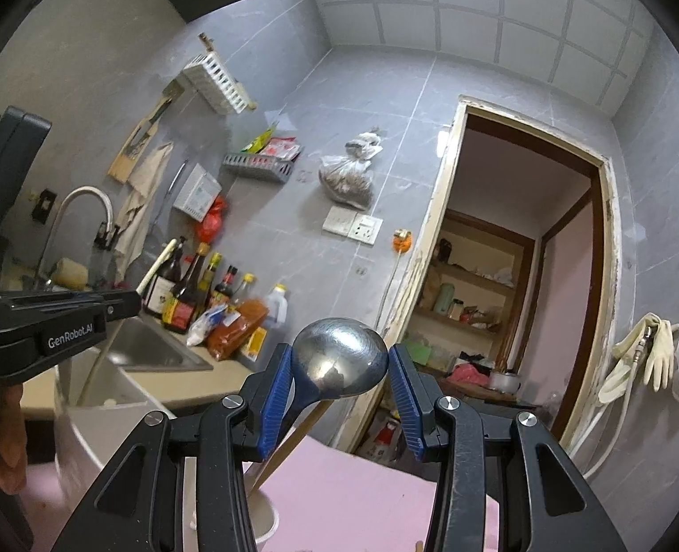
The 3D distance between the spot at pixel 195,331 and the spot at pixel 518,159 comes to 1950 mm.
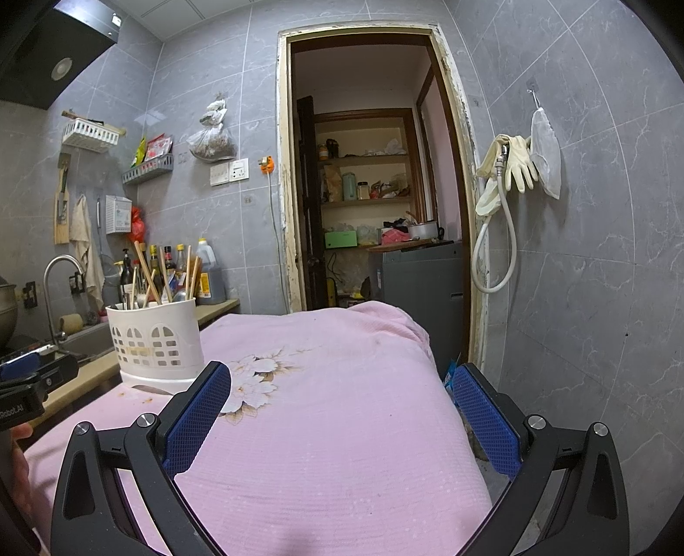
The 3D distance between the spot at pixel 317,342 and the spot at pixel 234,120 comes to 963 mm.
